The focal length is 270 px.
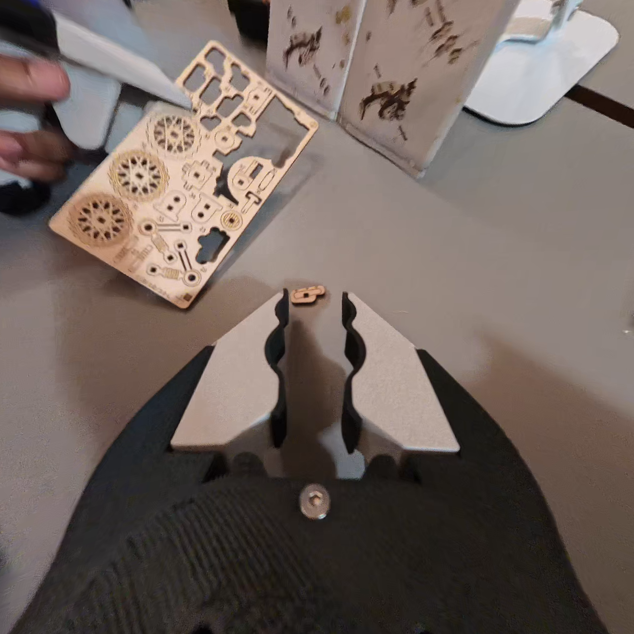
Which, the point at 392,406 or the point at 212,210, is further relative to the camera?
the point at 212,210

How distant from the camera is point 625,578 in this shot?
0.116m

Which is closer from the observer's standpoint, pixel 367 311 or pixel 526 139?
pixel 367 311

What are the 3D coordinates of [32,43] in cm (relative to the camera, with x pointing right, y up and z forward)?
(-15.2, 14.6, 14.2)

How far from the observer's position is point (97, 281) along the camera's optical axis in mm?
181

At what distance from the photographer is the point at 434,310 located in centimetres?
16.2

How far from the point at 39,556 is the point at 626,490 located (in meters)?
0.285

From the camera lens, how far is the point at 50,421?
15.1 cm

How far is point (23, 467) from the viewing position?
5.66 inches

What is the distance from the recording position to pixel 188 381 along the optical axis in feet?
0.260

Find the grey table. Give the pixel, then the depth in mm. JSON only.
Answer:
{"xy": [446, 274], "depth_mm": 169}

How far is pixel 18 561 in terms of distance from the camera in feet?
0.426

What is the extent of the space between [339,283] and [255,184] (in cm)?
8.8

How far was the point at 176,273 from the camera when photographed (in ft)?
0.552

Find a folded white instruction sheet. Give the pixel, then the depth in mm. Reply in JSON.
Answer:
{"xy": [377, 86], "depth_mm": 182}

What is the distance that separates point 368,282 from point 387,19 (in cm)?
15.9

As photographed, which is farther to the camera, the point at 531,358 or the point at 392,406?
the point at 531,358

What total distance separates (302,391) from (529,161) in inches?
9.08

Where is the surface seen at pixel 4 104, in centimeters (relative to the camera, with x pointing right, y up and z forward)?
(-18.9, 12.9, 16.1)
